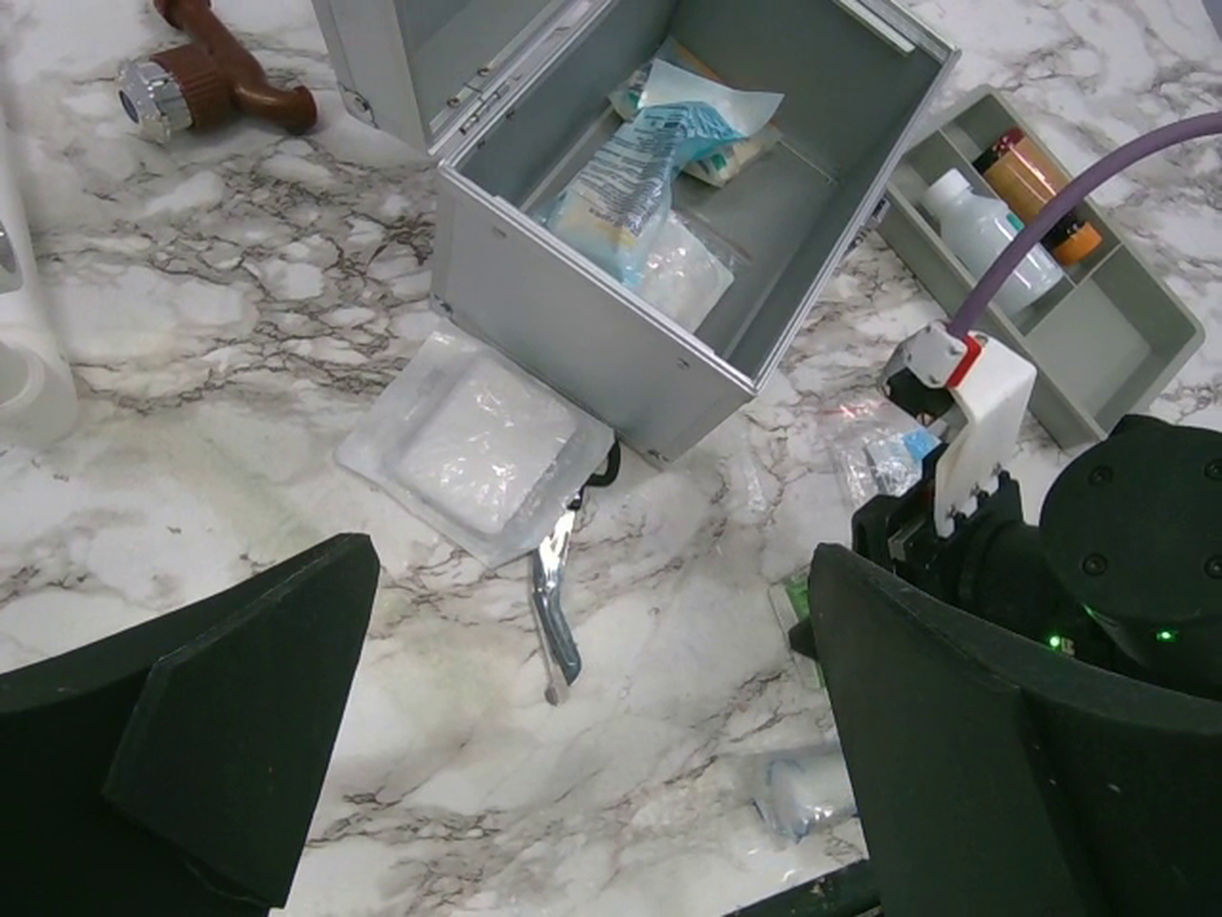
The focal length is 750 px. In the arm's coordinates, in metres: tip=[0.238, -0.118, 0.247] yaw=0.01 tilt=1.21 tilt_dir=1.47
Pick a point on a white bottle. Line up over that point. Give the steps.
White bottle: pixel (978, 224)
Where the gripper would land: (476, 652)
Gap right in the image ≈ 0.298 m
Gap up in the image ≈ 0.266 m
Image right, in the arm's axes = (cos(yaw), sin(yaw)) = (cos(0.01), sin(0.01)) = (1.000, 0.010)
Image up, in the arm's axes = (-sin(yaw), cos(yaw)) = (-0.010, 1.000)
Move = gap right * image right + gap up * image up = 0.298 * (1.000, 0.010) + 0.266 * (-0.010, 1.000) = (0.295, 0.269) m
New position = tip + move = (0.238, -0.118) + (0.295, 0.269) = (0.533, 0.151) m
Length of the move = sqrt(0.295^2 + 0.269^2) = 0.399 m
Lined up before the move (within 0.02 m)? 0.399 >= 0.02, so no
